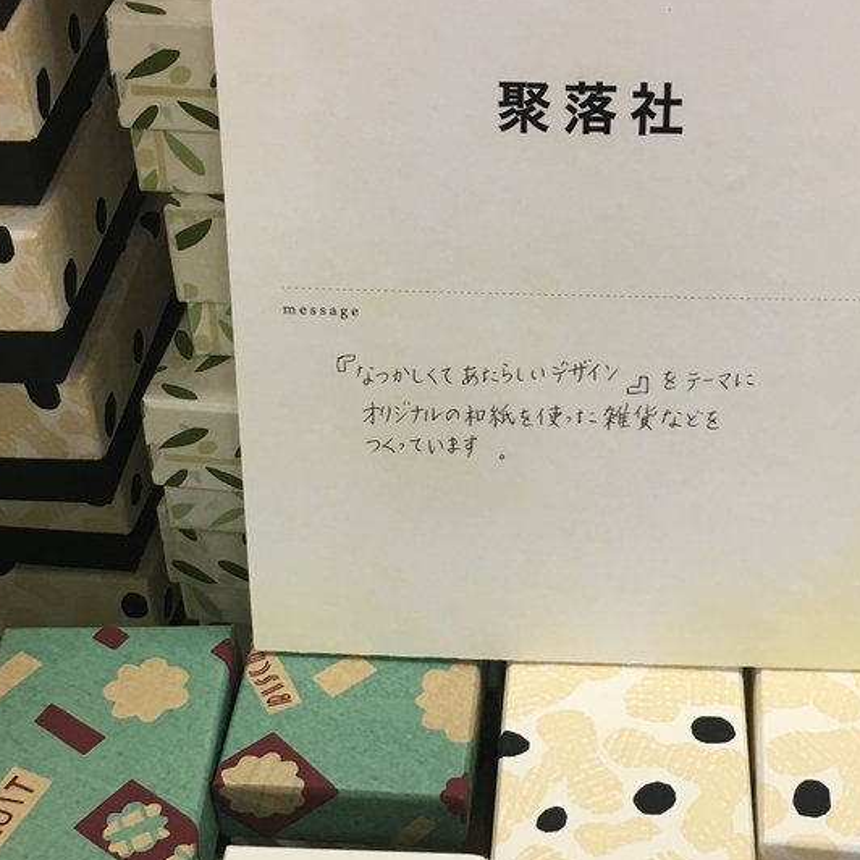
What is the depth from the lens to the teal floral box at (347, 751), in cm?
48.0
